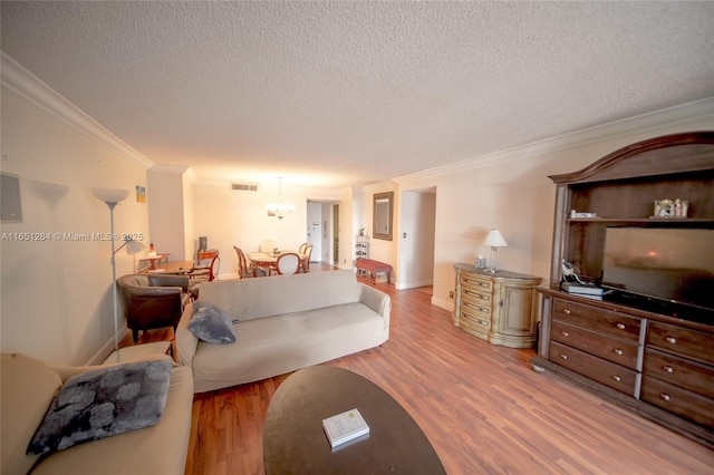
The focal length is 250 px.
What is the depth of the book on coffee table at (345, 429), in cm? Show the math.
Edges: (325, 435), (365, 420)
Real span ≈ 20.7 cm
Span in the image = √((365 − 325)² + (435 − 420)²) = 43 px
Depth = focal length × real span ÷ span in the image = 250 × 20.7 ÷ 43 = 120.3 cm
